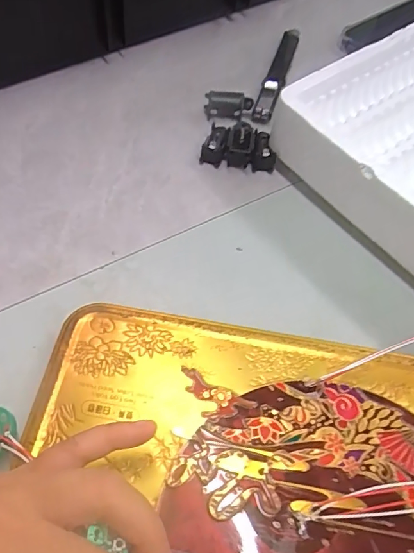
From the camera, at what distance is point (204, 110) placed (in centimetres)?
35.6

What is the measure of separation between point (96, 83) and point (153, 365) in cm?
25.8

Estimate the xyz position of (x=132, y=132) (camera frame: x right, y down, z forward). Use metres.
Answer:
(-0.055, -0.106, 0.343)

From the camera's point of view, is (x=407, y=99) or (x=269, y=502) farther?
(x=407, y=99)

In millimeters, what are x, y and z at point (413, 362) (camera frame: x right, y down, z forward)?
(103, 44, 237)

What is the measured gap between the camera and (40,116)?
1.152 feet

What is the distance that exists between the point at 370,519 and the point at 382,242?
0.497ft

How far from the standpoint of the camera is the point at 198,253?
0.287m

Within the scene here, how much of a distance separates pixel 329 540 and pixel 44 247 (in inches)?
8.50

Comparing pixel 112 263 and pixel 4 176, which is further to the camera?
pixel 4 176

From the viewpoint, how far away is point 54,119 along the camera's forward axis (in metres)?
0.351

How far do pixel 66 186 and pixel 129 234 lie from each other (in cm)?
6.2

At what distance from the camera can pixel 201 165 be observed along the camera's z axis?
32.8 centimetres

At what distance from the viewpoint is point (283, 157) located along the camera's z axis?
0.313 meters

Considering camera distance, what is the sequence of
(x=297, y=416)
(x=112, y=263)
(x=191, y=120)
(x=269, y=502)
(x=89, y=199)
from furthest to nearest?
(x=191, y=120)
(x=89, y=199)
(x=112, y=263)
(x=297, y=416)
(x=269, y=502)

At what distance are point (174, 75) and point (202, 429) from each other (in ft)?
0.960

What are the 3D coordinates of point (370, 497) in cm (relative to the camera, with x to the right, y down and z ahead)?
(6.8, 9.2, 19.3)

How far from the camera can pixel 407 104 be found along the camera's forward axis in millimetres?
322

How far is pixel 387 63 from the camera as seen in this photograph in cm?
34.0

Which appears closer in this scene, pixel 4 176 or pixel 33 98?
pixel 4 176

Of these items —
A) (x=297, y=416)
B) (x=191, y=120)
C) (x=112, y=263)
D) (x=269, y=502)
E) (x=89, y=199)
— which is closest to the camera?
(x=269, y=502)

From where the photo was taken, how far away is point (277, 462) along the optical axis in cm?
20.3
